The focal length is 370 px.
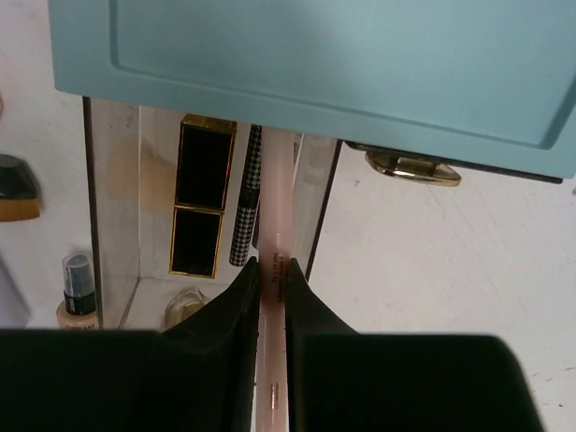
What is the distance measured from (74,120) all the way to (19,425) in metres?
0.25

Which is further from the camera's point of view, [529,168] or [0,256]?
[0,256]

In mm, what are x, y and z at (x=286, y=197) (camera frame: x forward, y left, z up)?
(137, 1, 7)

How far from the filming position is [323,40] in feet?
0.32

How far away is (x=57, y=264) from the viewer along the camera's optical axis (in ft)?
0.93

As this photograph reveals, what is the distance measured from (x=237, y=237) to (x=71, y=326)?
0.18 m

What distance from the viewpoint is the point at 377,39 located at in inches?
3.87

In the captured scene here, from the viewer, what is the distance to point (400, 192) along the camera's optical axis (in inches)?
11.25

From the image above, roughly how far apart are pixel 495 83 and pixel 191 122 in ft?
0.35

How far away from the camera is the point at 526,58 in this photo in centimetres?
10.4

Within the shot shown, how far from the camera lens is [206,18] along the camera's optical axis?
9.2 centimetres

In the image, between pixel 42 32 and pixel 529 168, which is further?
pixel 42 32

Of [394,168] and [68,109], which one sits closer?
[394,168]

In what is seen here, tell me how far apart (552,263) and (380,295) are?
0.16 m

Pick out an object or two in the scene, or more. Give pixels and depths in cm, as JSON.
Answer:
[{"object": "teal box", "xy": [318, 50], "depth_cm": 9.8}, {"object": "houndstooth tube", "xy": [247, 201], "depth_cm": 17.2}, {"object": "slim pale pink pencil", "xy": [276, 201], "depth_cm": 13.5}, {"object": "gold handle", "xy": [411, 167], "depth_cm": 14.0}]

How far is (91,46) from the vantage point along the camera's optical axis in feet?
0.30

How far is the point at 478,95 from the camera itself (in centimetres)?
10.8

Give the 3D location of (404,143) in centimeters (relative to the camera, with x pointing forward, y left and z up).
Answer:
(11.0, -3.5, 2.2)
